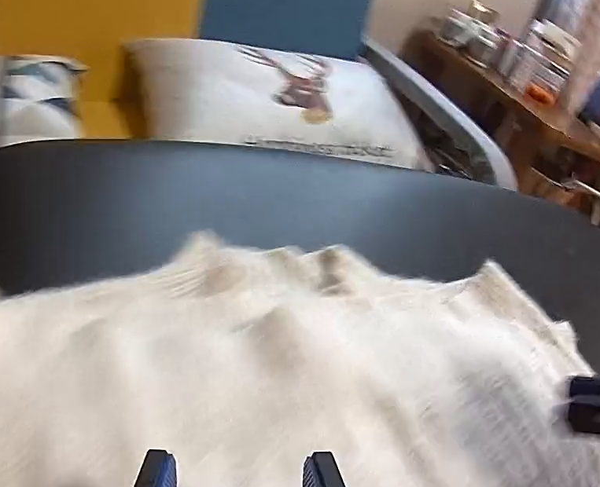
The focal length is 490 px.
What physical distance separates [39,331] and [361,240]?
263mm

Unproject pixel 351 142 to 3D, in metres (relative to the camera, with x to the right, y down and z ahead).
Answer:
(0.085, -0.167, 0.784)

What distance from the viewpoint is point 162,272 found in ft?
0.818

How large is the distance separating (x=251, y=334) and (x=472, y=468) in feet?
0.415

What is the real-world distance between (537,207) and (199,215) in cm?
49.8

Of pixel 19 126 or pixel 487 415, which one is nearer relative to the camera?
pixel 487 415

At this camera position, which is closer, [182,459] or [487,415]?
[182,459]

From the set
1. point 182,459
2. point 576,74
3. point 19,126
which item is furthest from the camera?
point 576,74

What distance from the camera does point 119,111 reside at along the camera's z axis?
77.8 centimetres

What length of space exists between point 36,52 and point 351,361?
0.760 metres

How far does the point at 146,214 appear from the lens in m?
0.324

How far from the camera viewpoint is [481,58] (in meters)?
1.229

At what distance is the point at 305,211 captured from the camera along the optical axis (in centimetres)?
39.4

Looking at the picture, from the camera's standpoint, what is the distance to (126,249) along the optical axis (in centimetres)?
29.4

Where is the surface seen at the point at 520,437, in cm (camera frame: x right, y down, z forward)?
(12.5, 9.9, 23.2)

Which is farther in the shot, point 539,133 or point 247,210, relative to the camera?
point 539,133

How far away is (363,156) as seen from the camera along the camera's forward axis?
79.3 centimetres

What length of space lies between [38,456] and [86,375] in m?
0.042

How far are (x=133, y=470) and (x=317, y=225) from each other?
10.45 inches

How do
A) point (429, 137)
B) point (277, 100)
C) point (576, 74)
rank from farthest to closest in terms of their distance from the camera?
point (576, 74) → point (429, 137) → point (277, 100)

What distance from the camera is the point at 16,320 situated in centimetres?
18.2

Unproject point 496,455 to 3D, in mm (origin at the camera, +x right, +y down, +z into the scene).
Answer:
(104, 102, 217)

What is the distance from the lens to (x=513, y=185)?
0.741 m
